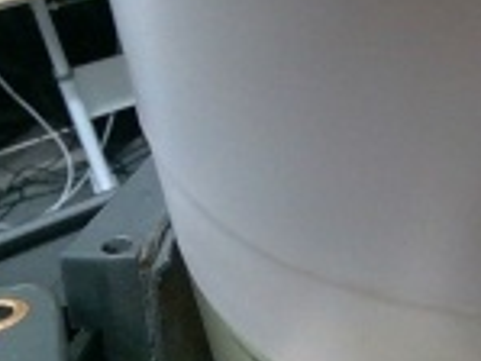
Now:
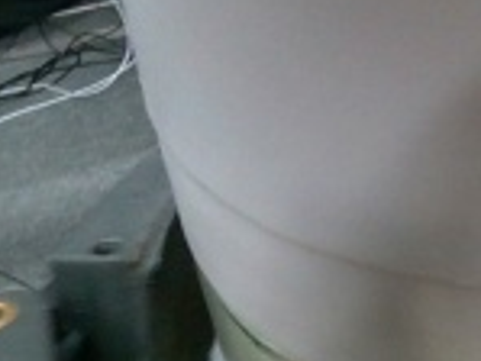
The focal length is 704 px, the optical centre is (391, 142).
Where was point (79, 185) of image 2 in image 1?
hidden
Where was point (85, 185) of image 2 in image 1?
hidden
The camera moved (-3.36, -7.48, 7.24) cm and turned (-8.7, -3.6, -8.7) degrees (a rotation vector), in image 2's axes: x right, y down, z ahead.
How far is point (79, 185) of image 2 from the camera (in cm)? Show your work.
In image 1: hidden, so can't triangulate
Depth by eye ~ 161.9 cm
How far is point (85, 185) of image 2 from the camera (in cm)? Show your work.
In image 1: hidden, so can't triangulate
Depth by eye ~ 161.9 cm
